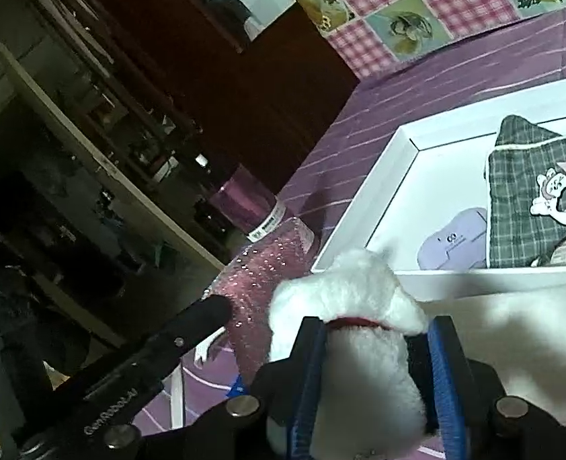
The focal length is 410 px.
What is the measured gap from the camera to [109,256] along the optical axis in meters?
3.846

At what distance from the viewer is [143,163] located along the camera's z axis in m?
2.569

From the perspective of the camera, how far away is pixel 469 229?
0.866ft

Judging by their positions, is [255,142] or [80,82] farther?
[80,82]

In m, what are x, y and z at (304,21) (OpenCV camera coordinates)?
(0.028, -0.415, 0.756)

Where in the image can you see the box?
[520, 283]

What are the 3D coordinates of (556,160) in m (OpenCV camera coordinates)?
(0.163, -0.043, 0.207)

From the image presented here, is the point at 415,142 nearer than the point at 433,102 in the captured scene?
Yes

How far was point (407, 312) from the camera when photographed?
12.8 centimetres

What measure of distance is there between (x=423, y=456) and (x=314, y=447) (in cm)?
13.6

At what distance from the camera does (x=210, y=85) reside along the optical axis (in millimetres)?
1138

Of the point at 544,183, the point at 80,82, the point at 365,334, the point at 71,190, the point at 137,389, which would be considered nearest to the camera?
the point at 365,334

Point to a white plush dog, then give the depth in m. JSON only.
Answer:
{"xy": [359, 340], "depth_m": 0.117}

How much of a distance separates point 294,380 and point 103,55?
160.8 cm

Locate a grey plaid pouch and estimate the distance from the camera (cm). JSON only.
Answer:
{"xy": [540, 199], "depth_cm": 20.9}

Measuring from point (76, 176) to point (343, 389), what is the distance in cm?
386.1

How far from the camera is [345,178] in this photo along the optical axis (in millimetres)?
555

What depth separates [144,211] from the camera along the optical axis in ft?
7.457

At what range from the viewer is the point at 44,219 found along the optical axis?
3445 millimetres

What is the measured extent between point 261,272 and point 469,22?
0.540 m
